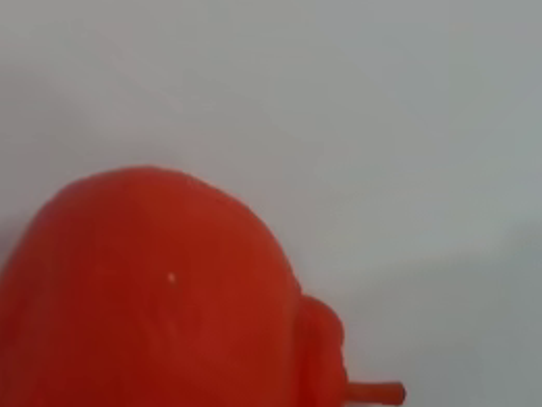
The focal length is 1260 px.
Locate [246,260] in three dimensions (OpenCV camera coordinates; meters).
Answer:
(-0.005, 0.012, 0.259)

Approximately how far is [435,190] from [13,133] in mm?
110

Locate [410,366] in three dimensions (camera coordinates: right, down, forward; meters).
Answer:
(0.035, 0.041, 0.317)

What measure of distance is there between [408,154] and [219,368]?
11.2 centimetres

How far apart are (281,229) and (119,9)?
0.237 ft

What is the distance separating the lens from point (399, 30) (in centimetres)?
35.1

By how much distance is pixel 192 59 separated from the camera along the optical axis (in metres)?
0.334

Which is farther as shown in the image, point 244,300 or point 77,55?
point 77,55

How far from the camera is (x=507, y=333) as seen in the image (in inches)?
12.85

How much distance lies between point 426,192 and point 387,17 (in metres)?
0.052

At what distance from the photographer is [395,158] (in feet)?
1.106

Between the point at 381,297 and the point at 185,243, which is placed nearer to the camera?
the point at 185,243

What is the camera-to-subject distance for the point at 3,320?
0.266 m

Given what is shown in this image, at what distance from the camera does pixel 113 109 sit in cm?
32.4

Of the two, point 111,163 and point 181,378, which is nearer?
point 181,378

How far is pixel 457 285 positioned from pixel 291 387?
2.90 inches

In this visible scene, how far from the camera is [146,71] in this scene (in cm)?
33.0

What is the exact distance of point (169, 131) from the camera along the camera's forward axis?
12.82 inches

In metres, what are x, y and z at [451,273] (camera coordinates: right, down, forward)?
(0.047, 0.018, 0.329)

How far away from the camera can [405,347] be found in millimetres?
319
